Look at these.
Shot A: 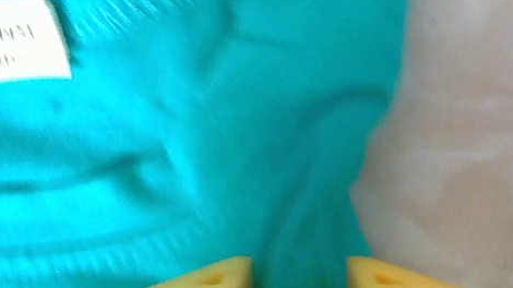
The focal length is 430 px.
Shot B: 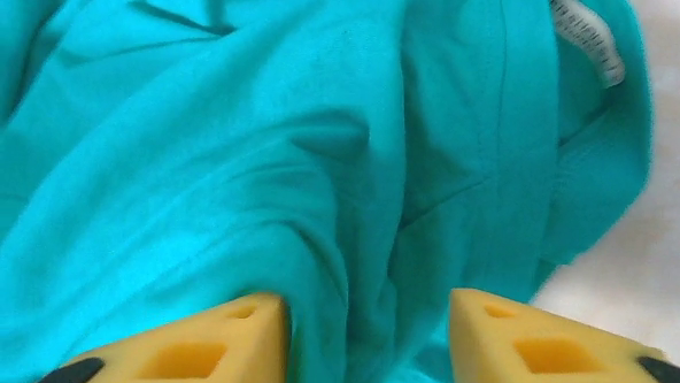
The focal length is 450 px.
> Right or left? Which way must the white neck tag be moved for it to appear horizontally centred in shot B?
left
